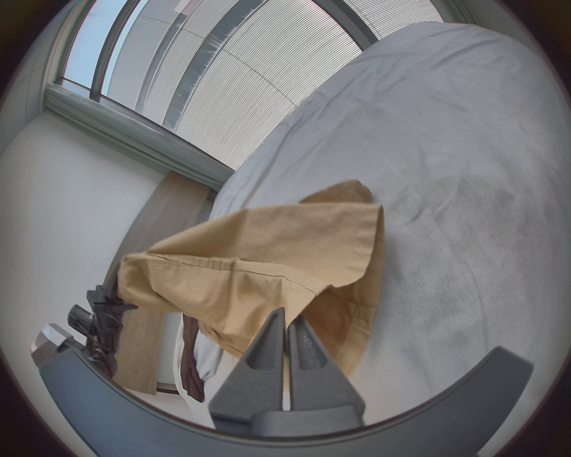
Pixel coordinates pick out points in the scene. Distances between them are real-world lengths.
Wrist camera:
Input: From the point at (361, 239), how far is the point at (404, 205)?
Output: They're about 8.0 centimeters apart.
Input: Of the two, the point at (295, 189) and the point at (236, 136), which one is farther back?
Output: The point at (236, 136), by depth.
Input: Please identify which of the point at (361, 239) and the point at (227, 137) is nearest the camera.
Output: I'd say the point at (361, 239).
